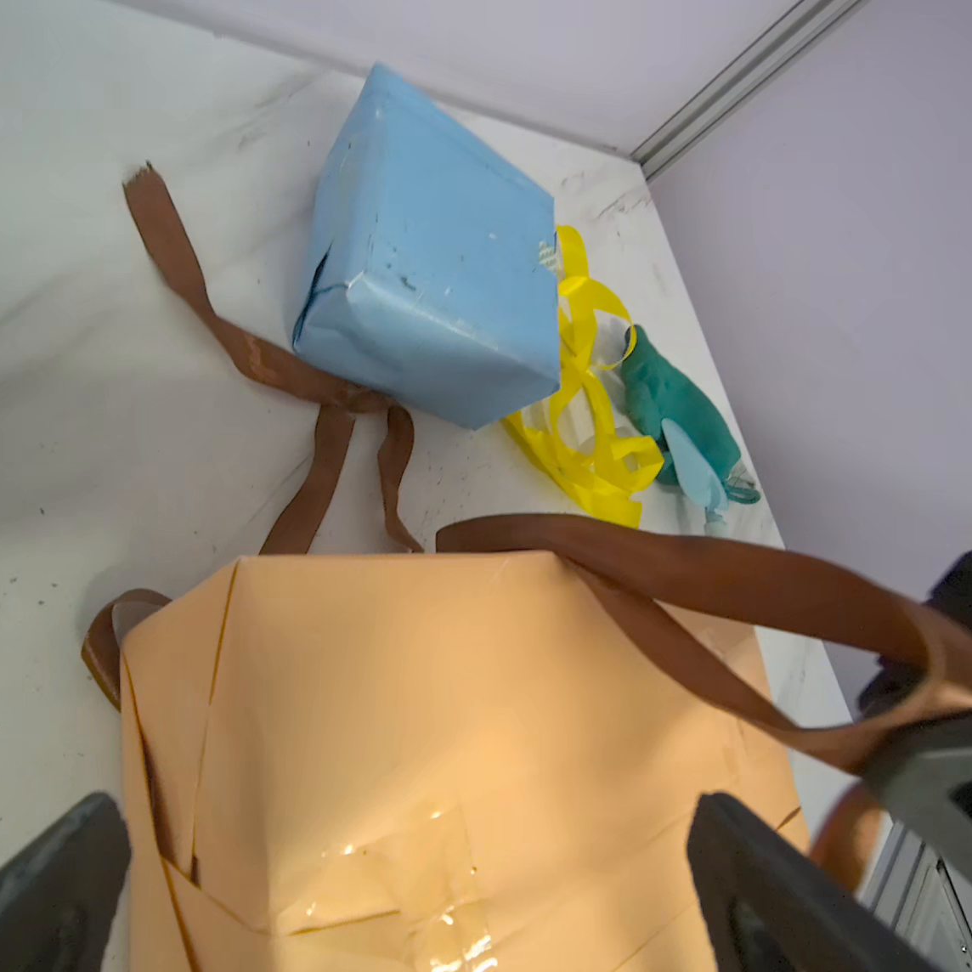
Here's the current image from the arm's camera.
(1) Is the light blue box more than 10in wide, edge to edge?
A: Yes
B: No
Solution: B: No
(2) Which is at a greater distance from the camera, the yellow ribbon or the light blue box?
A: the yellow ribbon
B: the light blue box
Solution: A: the yellow ribbon
